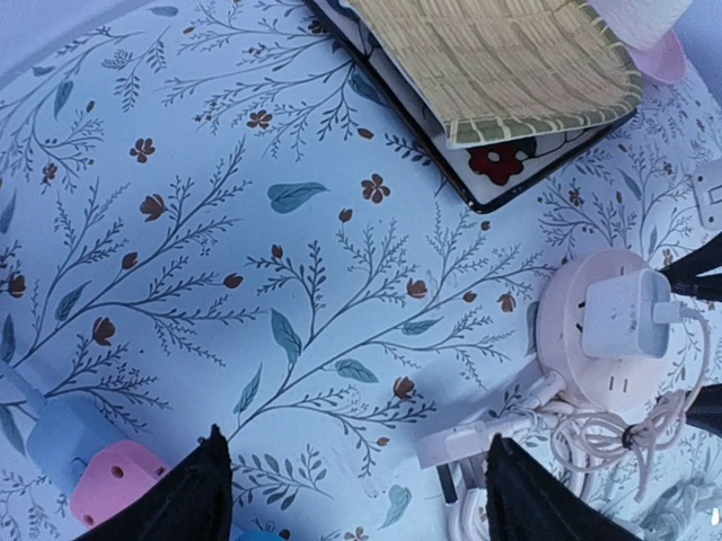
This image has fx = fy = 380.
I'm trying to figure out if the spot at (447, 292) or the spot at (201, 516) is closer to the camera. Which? The spot at (201, 516)
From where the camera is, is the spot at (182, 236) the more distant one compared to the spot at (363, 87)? No
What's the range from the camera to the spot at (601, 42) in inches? 9.2 in
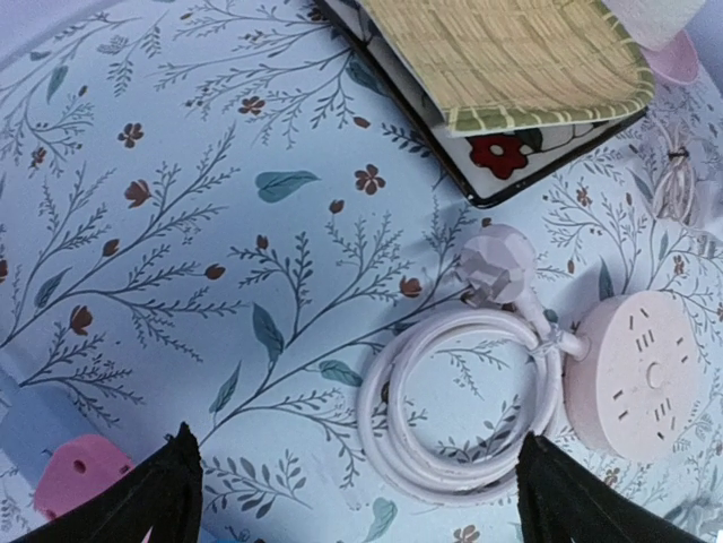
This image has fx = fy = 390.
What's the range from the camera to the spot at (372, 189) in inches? 7.9 in
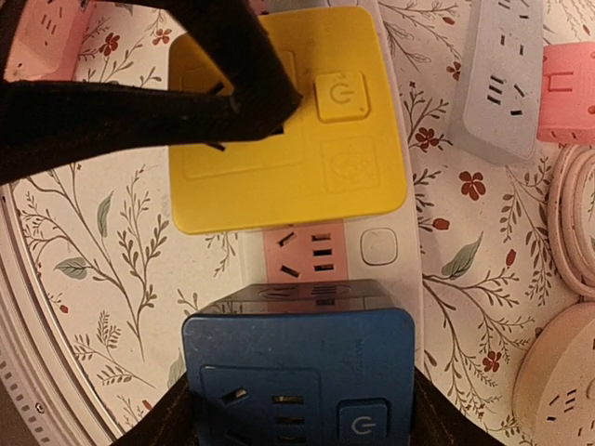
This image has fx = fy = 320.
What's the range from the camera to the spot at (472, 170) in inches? 6.1 in
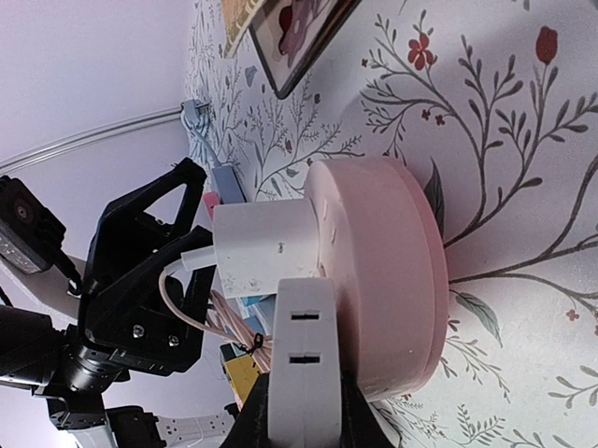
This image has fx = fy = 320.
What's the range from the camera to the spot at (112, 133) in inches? 29.2 in
